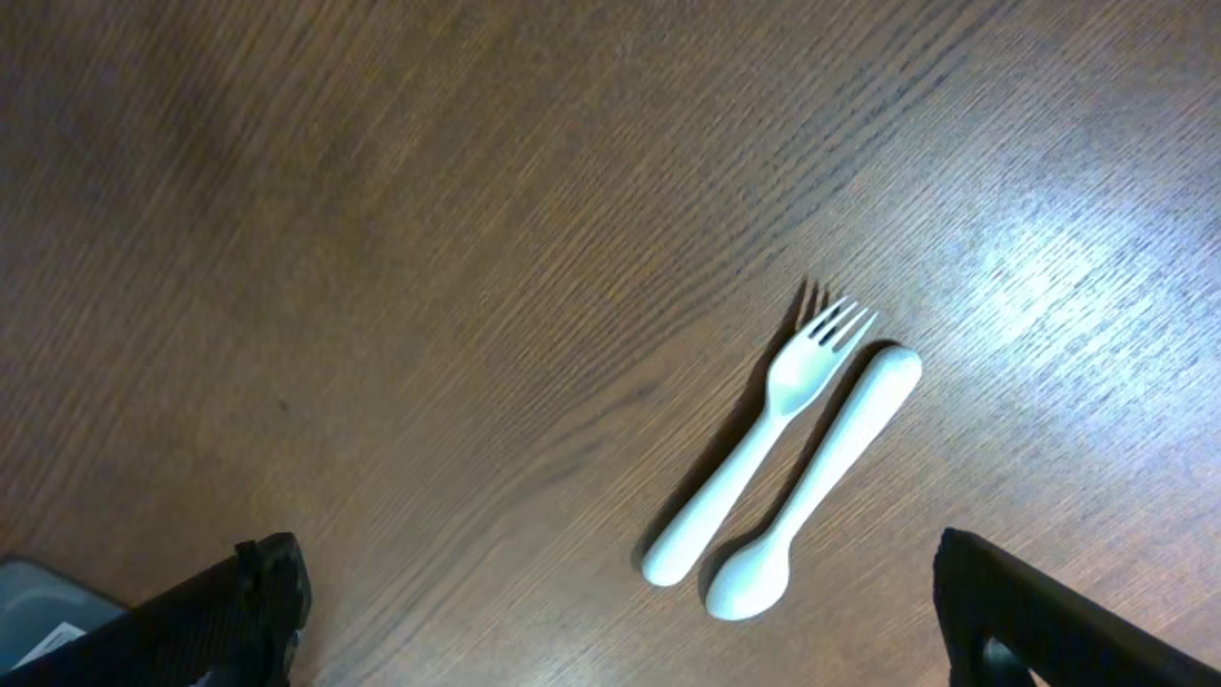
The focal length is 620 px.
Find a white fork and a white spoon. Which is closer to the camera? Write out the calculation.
White fork: at (804, 369), depth ~ 25.4 cm
White spoon: at (752, 575), depth ~ 29.0 cm
Comparison: 25.4 < 29.0
Closer: white fork
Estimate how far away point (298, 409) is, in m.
0.27
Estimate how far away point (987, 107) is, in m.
0.23
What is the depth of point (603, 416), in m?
0.27
